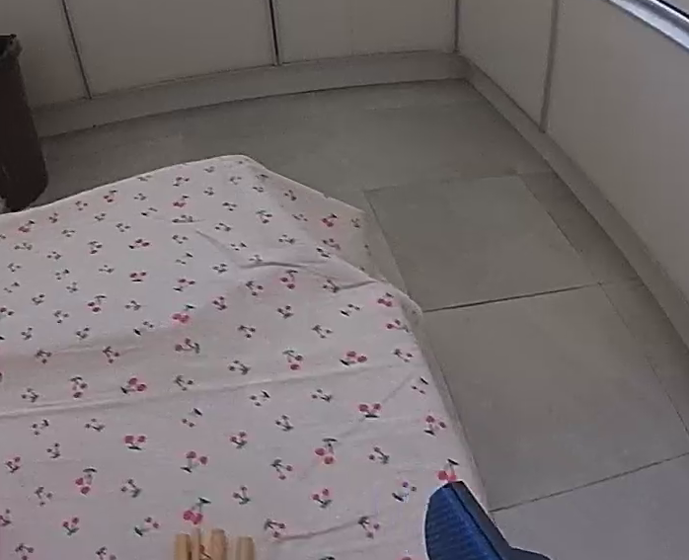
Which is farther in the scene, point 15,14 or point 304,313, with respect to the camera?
point 15,14

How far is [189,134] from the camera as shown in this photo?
1198mm

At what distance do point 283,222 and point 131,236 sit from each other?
134mm

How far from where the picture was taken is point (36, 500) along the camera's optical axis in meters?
0.325

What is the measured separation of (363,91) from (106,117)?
56.8 centimetres

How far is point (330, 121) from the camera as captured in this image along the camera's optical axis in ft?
4.032

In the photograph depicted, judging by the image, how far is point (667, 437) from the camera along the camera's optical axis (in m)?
0.668

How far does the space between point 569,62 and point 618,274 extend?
13.13 inches

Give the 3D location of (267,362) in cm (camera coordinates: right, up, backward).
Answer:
(-5.3, -5.7, -41.2)

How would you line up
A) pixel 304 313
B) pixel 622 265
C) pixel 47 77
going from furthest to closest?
pixel 47 77
pixel 622 265
pixel 304 313

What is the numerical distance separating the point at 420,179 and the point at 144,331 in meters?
0.737

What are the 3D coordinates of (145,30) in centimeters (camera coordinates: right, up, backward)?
(-37.6, 51.3, -111.0)

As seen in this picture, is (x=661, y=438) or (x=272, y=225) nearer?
(x=272, y=225)

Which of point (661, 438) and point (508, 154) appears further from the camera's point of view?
point (508, 154)

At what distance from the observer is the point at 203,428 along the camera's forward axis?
371 mm

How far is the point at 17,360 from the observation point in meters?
0.402

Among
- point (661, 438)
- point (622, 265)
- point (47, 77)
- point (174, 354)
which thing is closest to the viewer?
point (174, 354)

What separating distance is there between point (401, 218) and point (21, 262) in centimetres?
62.6

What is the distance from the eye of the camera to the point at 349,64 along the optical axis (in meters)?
1.284

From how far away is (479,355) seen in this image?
0.768m

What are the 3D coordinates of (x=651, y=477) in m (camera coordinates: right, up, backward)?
(0.375, -0.216, -0.628)

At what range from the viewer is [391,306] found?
460 mm

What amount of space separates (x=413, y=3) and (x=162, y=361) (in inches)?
42.28
